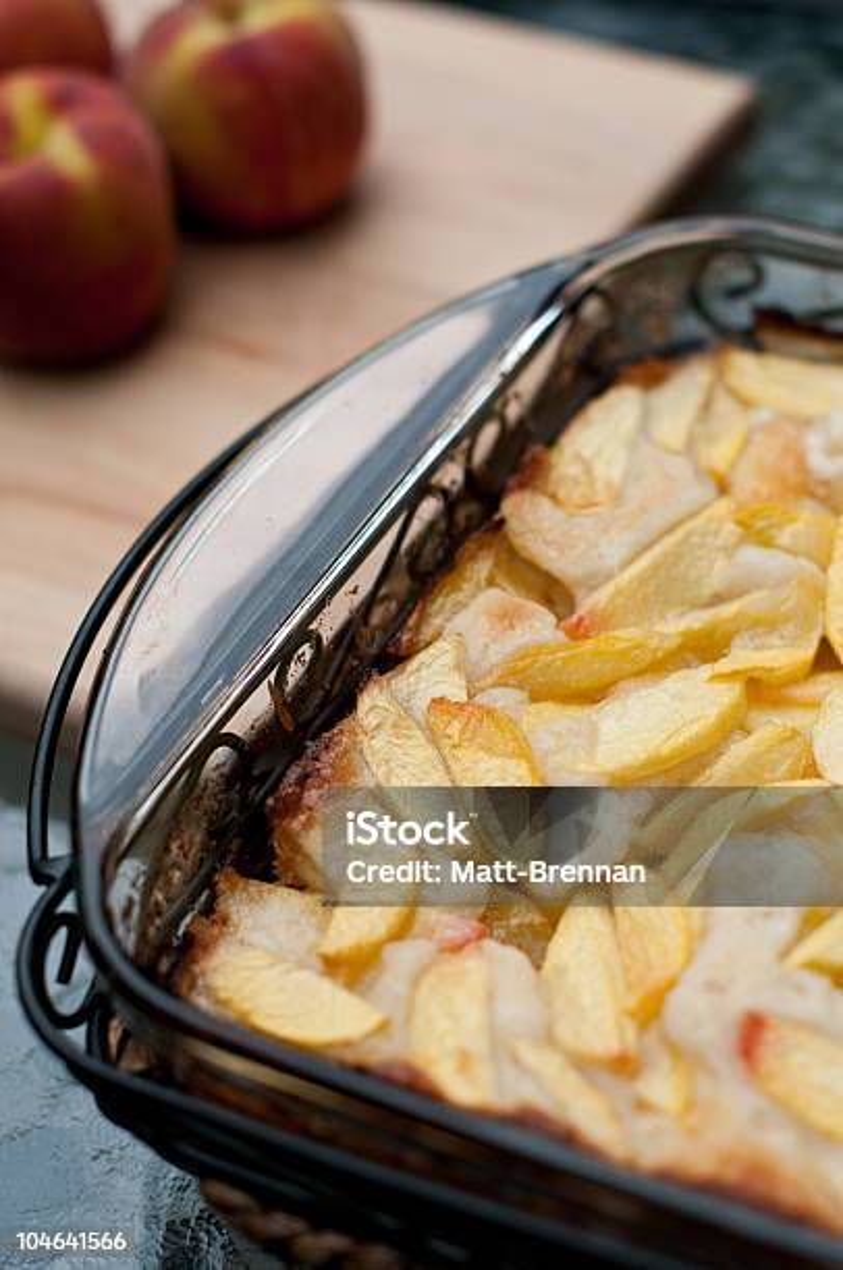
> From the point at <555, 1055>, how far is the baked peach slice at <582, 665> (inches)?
4.5 inches
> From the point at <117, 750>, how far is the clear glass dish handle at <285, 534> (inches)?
3.4 inches
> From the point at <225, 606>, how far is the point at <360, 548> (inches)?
1.6 inches
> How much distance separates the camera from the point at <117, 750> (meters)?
0.550 meters
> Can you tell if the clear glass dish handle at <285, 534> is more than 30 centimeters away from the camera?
yep
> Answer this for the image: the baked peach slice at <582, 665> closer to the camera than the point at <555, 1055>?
nope
